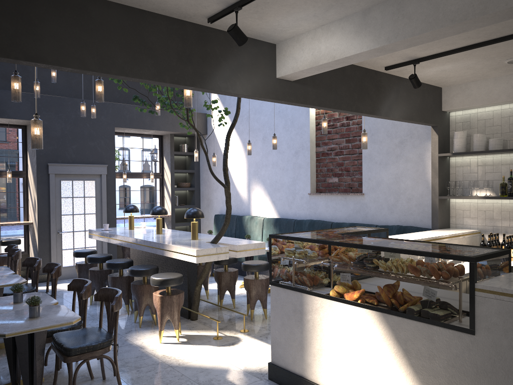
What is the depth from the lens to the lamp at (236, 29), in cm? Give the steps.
Edge pixels: (234, 11), (246, 42)
Real size parallel to the image plane ≈ 23.3 cm
Apparent size = √((246 - 234)² + (42 - 11)²) = 33 px
Focal length ≈ 440 px
Depth = focal length · real size / apparent size = 440 · 23.3 / 33 = 310.7 cm
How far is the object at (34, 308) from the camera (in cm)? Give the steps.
Edge pixels: (33, 295), (33, 318)
Real size parallel to the image plane ≈ 17.3 cm
Apparent size = 318 - 295 = 23 px
Depth = focal length · real size / apparent size = 440 · 17.3 / 23 = 331.0 cm
